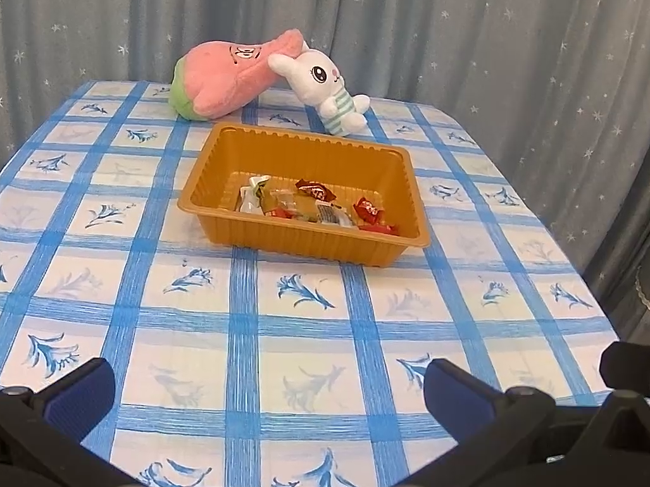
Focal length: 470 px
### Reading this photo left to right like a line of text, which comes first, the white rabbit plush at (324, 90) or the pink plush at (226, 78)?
the pink plush

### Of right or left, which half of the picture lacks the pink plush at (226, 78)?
right

